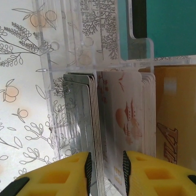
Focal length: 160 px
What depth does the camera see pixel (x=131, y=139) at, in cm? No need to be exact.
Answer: 8
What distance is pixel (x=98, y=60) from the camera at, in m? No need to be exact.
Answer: 0.15
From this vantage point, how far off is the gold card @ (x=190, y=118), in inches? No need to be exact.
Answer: 3
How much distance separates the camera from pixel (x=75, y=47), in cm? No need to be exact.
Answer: 14
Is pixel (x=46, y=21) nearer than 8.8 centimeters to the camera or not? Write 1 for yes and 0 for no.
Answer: 0
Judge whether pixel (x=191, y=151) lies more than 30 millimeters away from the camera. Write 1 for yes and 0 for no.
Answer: 1
